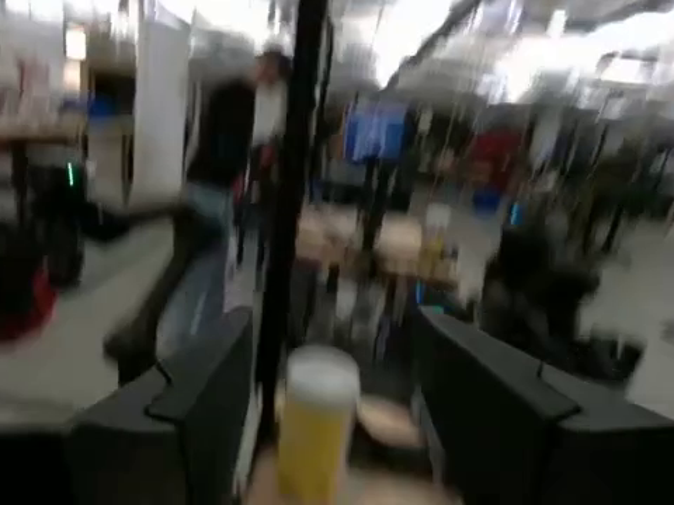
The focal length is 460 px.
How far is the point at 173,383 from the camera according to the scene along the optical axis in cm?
6.6

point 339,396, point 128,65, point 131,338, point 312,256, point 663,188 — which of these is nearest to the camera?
point 339,396

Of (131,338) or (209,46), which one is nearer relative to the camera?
(131,338)

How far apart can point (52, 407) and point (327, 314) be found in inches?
61.32

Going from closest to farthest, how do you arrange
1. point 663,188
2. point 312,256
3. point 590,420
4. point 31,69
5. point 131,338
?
point 590,420 → point 131,338 → point 312,256 → point 31,69 → point 663,188

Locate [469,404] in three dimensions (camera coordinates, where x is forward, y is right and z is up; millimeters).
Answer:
(83, 23, -27)

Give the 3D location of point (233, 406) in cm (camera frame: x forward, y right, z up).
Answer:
(8.2, -1.9, -2.8)

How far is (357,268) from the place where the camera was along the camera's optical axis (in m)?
1.96

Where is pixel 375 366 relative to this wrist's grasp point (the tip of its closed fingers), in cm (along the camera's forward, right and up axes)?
(220.6, 18.7, -55.5)

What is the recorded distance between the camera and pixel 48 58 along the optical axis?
166.48 inches

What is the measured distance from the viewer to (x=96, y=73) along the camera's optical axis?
16.279 ft

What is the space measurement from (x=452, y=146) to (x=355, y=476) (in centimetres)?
543.8

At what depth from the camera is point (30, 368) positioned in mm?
2265

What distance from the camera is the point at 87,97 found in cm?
484.9

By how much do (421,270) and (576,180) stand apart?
4.63m

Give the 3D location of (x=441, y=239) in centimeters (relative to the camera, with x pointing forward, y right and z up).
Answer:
(215.1, 47.6, 6.3)

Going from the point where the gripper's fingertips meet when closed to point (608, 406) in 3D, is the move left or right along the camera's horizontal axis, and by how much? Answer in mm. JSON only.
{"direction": "right", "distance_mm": 37}

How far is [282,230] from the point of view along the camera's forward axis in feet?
2.24

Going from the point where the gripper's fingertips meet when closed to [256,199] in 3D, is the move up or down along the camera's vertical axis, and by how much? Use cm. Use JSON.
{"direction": "up", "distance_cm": 25.9}

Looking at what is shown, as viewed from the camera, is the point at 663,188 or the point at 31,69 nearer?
the point at 31,69

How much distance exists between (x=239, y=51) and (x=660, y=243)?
18.383ft

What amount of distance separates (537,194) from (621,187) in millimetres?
932

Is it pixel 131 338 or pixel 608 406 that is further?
pixel 131 338

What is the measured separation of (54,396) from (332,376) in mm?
2063

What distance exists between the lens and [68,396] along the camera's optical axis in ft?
6.97

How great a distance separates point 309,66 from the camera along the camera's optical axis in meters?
0.62

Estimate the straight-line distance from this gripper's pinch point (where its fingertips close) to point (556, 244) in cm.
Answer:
48.5
